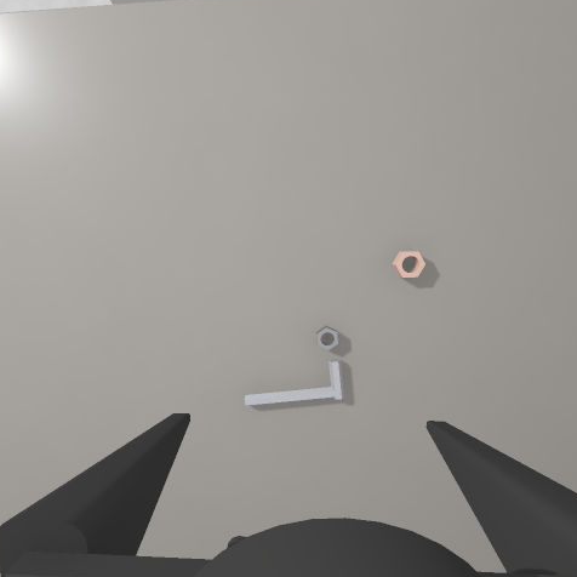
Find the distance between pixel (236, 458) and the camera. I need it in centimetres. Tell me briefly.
From the lens, pixel (236, 458) is about 29.7 centimetres away.
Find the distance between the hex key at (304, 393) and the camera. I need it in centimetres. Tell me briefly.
From the lens, the hex key at (304, 393) is about 28.4 centimetres away.
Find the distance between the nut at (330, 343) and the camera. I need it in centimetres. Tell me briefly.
From the lens, the nut at (330, 343) is about 28.2 centimetres away.
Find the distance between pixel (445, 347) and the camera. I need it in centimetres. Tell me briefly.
From the lens, pixel (445, 347) is about 28.8 centimetres away.
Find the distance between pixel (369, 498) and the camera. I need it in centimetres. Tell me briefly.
From the lens, pixel (369, 498) is about 30.1 centimetres away.
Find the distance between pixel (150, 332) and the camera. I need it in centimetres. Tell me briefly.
From the lens, pixel (150, 332) is about 28.6 centimetres away.
